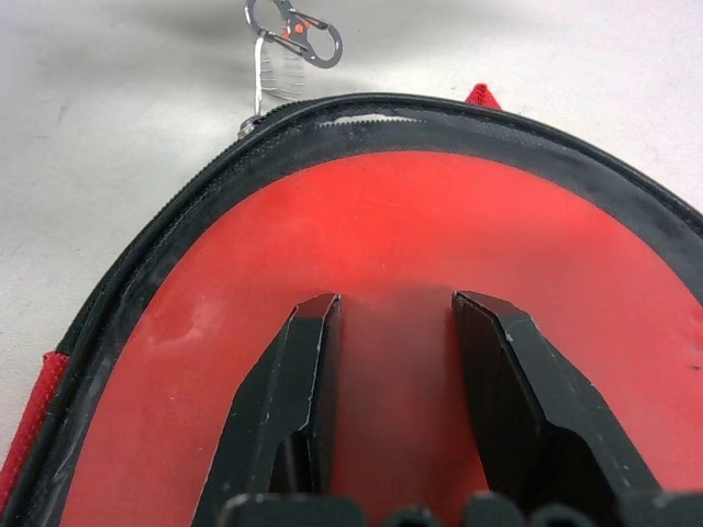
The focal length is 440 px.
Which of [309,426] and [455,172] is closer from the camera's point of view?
[309,426]

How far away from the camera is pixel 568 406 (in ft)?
0.20

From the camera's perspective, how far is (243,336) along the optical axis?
0.10 m

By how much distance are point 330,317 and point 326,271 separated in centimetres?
2.3

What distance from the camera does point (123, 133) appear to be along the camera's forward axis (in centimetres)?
14.2

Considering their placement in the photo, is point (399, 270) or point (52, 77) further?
point (52, 77)

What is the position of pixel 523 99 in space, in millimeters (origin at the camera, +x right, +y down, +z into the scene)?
(67, -62, 163)

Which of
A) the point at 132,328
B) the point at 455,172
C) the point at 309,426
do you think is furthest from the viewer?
the point at 455,172

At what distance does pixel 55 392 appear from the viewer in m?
0.08

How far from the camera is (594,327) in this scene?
0.11 metres

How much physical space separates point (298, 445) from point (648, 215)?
0.12m

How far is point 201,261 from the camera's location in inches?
4.07

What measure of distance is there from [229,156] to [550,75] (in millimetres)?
132

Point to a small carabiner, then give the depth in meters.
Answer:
(294, 38), 0.151 meters

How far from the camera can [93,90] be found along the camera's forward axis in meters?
0.15

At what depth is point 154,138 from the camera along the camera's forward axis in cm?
14.2

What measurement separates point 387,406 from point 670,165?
14.3 cm

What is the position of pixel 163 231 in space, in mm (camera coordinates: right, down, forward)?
(-44, -8, 103)
